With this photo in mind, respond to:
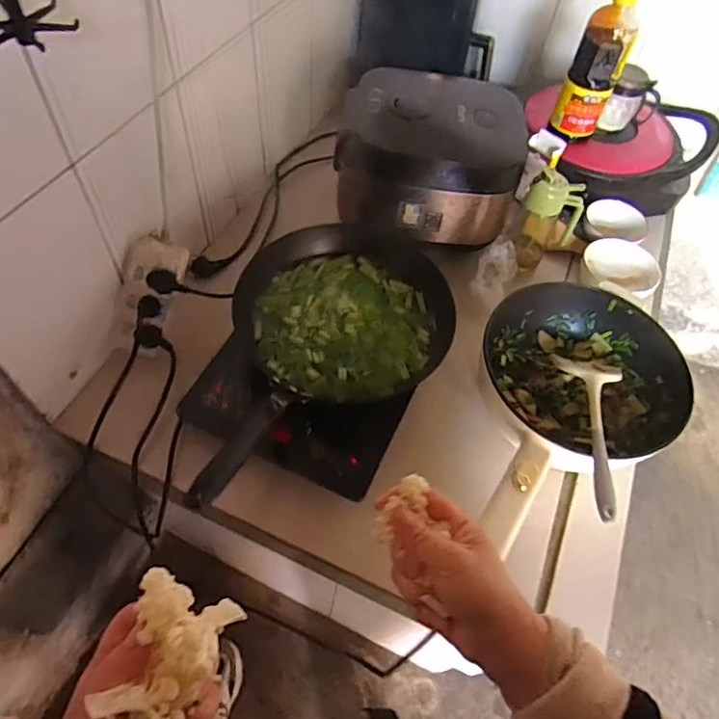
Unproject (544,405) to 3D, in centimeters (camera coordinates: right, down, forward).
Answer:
(26.4, 6.5, 77.2)

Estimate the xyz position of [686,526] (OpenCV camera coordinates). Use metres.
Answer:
(0.859, 0.439, 1.417)

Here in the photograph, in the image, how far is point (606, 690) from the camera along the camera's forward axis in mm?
338

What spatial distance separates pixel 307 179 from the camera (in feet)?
3.49

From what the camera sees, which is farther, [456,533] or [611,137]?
[611,137]

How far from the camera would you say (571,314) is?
81.5 centimetres

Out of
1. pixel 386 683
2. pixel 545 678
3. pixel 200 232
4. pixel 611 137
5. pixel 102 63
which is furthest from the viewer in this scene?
pixel 386 683

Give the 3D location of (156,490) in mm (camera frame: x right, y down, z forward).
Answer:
(-277, 178, 737)

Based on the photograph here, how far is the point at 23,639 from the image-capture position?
956mm

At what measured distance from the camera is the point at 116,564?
3.812ft

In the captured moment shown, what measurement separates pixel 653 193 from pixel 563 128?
223 mm

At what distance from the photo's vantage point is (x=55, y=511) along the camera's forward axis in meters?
0.84

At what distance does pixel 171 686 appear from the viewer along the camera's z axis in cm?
31.1

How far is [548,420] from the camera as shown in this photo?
743mm

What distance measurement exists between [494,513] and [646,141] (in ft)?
2.75

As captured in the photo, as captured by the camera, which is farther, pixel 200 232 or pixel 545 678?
pixel 200 232

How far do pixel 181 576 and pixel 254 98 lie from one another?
3.340 ft

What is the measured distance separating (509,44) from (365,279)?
832mm

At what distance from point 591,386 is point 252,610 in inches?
36.97

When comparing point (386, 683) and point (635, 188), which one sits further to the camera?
point (386, 683)

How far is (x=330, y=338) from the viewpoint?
751mm

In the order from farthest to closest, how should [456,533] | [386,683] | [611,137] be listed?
[386,683]
[611,137]
[456,533]

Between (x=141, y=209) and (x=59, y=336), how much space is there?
200mm
